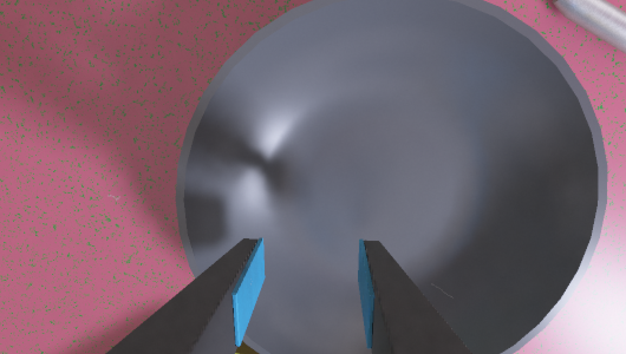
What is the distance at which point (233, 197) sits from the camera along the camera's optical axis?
147 mm

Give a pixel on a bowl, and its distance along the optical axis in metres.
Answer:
(399,165), 0.151 metres

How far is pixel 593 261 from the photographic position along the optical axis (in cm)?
15.8

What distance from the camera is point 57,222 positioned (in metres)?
0.173

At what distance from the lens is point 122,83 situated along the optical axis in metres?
0.156

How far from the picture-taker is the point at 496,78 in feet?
0.418

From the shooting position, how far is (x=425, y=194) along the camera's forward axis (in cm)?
15.2

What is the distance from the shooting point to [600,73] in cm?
14.1

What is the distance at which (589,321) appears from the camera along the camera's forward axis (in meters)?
0.164

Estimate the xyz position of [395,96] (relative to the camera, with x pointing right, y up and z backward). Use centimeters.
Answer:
(3.3, 3.2, -14.4)
